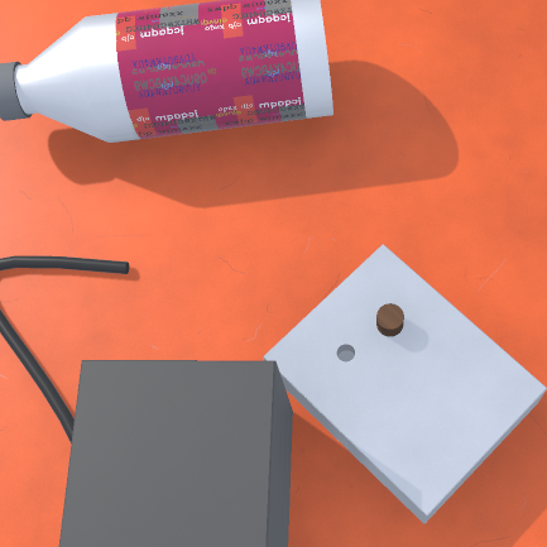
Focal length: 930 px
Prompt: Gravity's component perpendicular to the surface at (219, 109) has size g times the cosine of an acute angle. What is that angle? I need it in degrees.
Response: 77

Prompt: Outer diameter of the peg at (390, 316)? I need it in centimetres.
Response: 1.3

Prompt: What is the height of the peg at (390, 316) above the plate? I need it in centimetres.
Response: 1.1

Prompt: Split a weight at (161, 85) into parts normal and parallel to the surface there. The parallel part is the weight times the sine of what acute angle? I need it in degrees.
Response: 47

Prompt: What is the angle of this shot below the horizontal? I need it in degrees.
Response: 66

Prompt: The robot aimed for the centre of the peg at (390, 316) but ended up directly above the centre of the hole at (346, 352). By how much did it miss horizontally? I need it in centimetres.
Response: 2.6

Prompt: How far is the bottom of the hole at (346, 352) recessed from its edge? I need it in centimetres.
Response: 1.0

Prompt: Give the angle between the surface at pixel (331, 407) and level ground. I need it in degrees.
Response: 0

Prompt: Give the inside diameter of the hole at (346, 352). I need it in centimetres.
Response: 0.9

